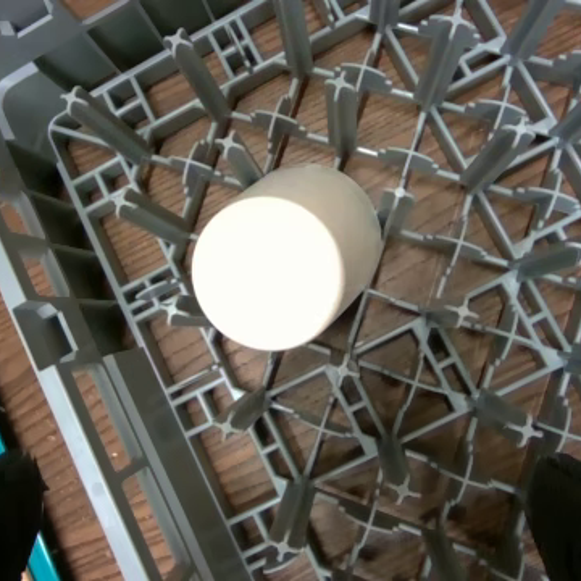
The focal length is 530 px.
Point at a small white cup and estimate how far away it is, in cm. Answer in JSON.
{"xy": [286, 255], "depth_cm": 18.5}
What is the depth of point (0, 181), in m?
0.25
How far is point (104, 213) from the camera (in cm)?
31.2
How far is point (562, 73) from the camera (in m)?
0.28
